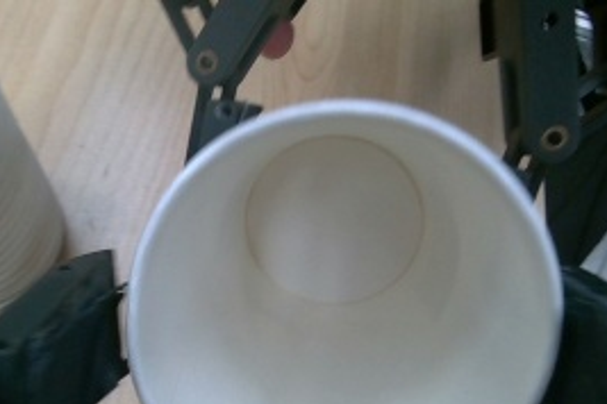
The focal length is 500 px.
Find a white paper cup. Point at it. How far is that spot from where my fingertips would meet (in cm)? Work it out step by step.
Where the fingertips would meet: pixel (303, 281), depth ≈ 11.2 cm
White paper cup: pixel (344, 287), depth ≈ 14.4 cm
Ahead = object depth - fingertip depth = 14.4 - 11.2 = 3.2 cm
Right of the fingertips ≈ 1.5 cm
Down from the fingertips ≈ 0.2 cm
Distance = √(ahead² + right² + down²) = √(3.2² + 1.5² + 0.2²) = 3.5 cm
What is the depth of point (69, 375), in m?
0.076
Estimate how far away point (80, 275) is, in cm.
8.7
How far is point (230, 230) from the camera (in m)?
0.123
